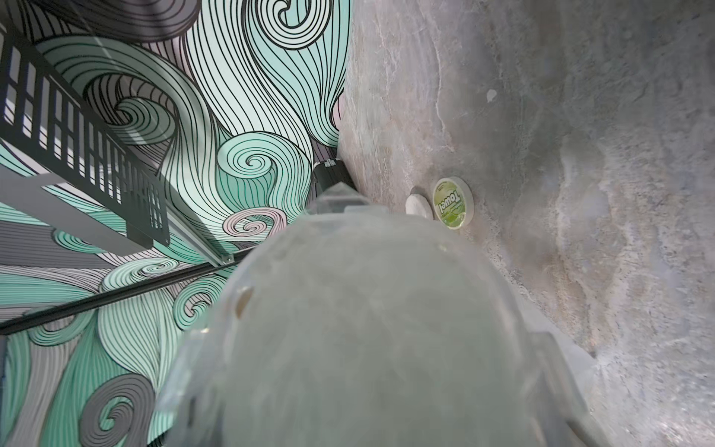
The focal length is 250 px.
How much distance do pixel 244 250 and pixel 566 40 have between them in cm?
90.6

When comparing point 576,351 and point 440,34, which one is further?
point 440,34

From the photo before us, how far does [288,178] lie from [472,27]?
51.8 cm

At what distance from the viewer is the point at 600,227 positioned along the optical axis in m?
0.14

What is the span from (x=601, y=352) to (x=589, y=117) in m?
0.13

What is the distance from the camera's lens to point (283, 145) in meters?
0.53

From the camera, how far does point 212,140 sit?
460 millimetres

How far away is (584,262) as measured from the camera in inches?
5.85

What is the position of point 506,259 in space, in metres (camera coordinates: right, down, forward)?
(0.113, 0.028, 0.199)

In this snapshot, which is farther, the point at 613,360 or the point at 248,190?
the point at 248,190

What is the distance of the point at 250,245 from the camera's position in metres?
0.84

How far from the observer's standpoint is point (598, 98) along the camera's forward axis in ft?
0.41

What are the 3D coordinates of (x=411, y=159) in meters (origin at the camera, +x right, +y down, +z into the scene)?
(0.055, -0.066, 0.293)

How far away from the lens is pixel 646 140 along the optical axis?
0.11 m

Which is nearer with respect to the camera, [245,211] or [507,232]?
[507,232]

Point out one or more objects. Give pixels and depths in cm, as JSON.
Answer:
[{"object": "green towel disc", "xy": [453, 203], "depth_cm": 23.4}]

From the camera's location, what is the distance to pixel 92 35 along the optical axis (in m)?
0.29

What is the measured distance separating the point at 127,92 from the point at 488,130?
464 millimetres
